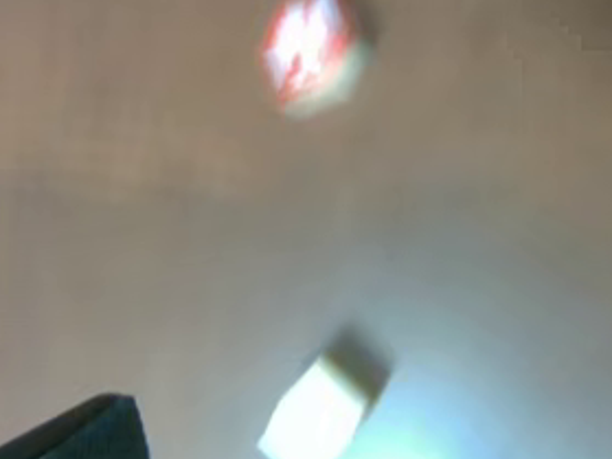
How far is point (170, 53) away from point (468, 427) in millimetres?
226

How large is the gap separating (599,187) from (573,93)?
0.04 m

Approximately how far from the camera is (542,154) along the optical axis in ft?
0.99

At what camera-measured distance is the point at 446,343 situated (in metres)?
0.32

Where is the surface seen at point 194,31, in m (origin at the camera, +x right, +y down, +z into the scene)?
(-0.052, -0.096, 0.359)

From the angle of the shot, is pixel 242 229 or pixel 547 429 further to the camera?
pixel 242 229

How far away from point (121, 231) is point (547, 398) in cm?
21.7

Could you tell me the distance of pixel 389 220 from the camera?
0.33 meters

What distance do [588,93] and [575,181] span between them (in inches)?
1.56

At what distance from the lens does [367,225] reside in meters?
0.33

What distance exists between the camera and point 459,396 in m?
0.32

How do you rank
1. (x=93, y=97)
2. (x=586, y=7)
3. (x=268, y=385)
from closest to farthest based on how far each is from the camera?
1. (x=586, y=7)
2. (x=268, y=385)
3. (x=93, y=97)

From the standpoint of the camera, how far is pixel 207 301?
359 mm

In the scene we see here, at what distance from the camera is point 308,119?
0.34m

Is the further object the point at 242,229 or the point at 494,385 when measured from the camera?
the point at 242,229

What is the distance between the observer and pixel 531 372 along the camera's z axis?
308 millimetres

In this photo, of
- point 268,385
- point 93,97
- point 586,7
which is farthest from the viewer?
point 93,97

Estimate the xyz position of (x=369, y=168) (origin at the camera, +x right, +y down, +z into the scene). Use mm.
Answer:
(30, -28, 330)

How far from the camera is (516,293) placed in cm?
30.9

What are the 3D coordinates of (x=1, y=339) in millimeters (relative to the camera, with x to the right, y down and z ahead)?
(-146, 53, 396)

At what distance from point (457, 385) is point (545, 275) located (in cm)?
6.3

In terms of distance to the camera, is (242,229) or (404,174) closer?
(404,174)

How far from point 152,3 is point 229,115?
0.07 meters
